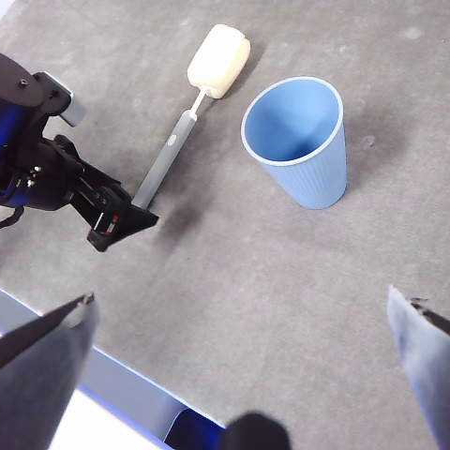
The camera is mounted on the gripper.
Query: When the grey handle and the cup are slid together sideways, which edge of the cup makes contact, right or left?
Result: Left.
Query: Mirror the photo across its vertical centre line. From the cup, which way is the grey handle now, left or right?
Result: Right.
